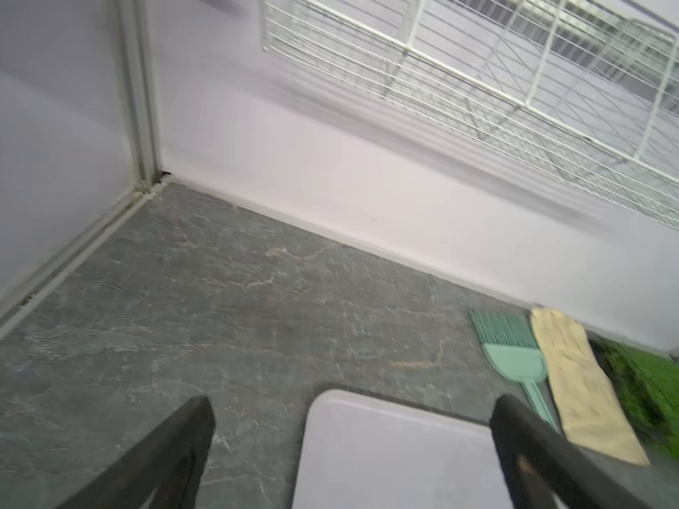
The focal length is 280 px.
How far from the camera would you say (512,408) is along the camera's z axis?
85 mm

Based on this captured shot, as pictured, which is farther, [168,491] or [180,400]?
[180,400]

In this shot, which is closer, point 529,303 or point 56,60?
point 56,60

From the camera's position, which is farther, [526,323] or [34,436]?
[526,323]

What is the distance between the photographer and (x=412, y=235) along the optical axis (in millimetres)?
532

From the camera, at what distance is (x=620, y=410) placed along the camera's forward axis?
452 mm

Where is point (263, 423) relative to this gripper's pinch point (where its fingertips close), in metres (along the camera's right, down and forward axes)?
(-0.080, 0.114, 0.204)

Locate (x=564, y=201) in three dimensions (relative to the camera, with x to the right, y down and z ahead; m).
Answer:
(0.373, -0.083, 0.466)

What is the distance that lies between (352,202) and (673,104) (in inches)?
17.27

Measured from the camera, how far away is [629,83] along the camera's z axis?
1.113 ft

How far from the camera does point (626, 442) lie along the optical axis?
418 mm

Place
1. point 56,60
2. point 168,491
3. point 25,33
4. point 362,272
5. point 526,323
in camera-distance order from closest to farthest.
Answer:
point 168,491 → point 25,33 → point 56,60 → point 362,272 → point 526,323

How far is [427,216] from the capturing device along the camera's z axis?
0.504 metres

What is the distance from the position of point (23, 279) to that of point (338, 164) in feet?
1.338

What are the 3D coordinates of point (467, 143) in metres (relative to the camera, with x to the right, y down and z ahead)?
(0.192, -0.155, 0.422)

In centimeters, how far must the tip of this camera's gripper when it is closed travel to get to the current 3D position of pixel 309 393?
26.2

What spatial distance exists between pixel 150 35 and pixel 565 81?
53.1 cm

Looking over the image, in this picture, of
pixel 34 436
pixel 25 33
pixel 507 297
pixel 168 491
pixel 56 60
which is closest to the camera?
pixel 168 491

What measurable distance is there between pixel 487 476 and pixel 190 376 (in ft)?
1.157

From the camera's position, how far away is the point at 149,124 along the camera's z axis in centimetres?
42.9

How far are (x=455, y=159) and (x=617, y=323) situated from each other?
544 mm

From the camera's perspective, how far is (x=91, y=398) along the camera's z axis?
0.893ft

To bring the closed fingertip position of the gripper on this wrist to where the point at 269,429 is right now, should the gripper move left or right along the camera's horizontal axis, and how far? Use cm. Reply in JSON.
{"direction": "left", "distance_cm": 7.4}

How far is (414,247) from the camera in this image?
1.798 ft

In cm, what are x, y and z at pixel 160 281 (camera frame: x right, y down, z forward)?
(-22.6, 3.2, 36.7)

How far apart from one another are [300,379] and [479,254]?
400 mm

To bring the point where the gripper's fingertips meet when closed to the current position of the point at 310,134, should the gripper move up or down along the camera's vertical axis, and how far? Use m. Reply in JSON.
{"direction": "up", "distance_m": 0.219}
